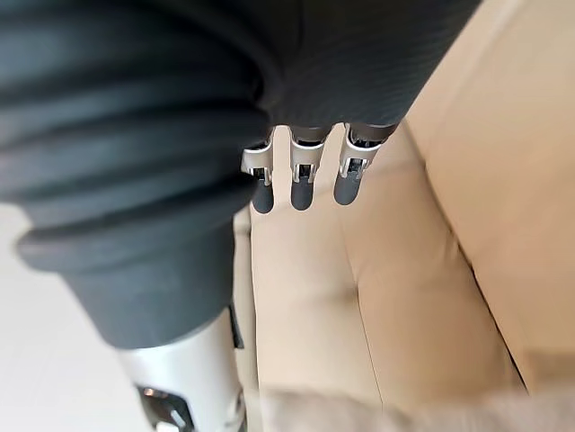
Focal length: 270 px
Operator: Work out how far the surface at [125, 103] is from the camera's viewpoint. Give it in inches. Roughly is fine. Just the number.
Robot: 2
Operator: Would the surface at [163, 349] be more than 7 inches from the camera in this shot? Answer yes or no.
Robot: No.
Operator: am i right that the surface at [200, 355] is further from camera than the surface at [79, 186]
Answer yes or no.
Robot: Yes.
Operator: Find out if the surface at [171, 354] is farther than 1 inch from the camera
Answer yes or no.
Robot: Yes.
